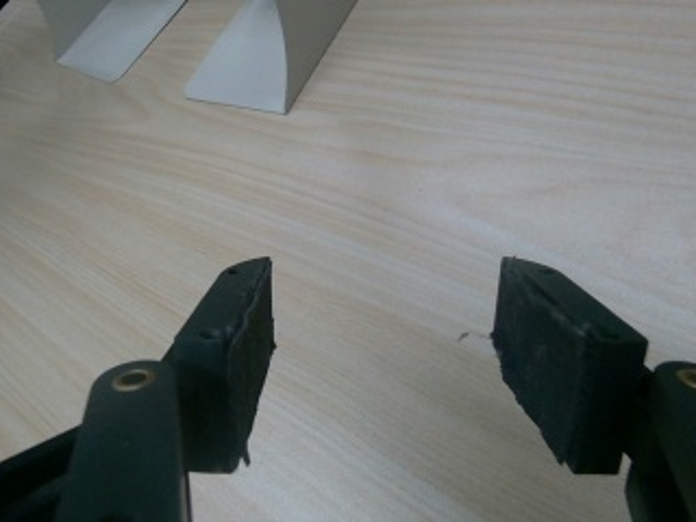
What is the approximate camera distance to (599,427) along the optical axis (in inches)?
2.80

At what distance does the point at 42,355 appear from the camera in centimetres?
22.9

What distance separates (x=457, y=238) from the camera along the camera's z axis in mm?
182

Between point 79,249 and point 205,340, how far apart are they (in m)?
0.223

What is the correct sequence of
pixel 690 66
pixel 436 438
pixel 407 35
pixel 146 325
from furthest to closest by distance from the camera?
pixel 407 35 > pixel 146 325 > pixel 690 66 > pixel 436 438

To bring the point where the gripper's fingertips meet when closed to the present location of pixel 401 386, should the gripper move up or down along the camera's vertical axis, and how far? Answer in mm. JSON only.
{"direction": "down", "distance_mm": 37}

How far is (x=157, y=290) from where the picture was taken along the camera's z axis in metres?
0.222

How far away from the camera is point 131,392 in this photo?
6.5cm

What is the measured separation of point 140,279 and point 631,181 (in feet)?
0.704

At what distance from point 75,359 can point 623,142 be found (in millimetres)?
253

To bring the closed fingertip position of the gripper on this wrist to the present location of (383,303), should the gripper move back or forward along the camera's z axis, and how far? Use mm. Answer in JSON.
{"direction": "forward", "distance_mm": 68}

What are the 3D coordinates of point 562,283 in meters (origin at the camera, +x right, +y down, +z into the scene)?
(0.038, 0.004, 0.084)

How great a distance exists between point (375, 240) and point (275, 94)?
0.368 feet

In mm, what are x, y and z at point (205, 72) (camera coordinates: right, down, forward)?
(-86, -114, 284)

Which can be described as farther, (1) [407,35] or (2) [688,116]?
(1) [407,35]

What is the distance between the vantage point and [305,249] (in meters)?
0.203

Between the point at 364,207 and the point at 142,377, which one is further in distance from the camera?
the point at 364,207

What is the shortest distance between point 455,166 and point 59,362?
0.670 feet

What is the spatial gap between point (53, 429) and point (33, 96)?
0.264 meters

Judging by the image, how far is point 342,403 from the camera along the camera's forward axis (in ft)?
0.554

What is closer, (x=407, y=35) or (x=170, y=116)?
(x=407, y=35)

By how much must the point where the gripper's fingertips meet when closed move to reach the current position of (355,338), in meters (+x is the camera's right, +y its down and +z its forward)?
(-0.005, 0.023, 0.066)

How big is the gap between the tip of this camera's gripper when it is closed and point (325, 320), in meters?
0.077

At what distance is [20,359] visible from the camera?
233 mm

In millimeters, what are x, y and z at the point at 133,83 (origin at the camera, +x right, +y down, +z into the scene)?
(-141, -117, 308)

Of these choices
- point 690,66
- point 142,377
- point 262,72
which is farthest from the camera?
point 262,72

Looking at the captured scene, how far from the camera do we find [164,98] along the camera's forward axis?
288 millimetres
